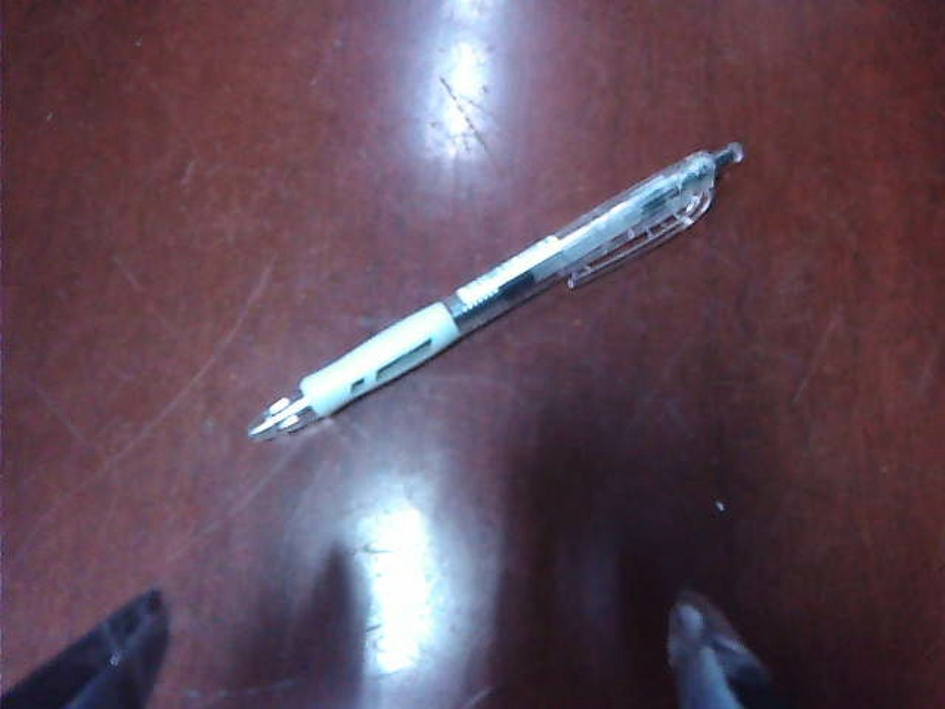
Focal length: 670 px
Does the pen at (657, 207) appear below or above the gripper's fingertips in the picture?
Above
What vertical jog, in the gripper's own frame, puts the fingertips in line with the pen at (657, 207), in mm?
up 29
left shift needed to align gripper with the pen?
No
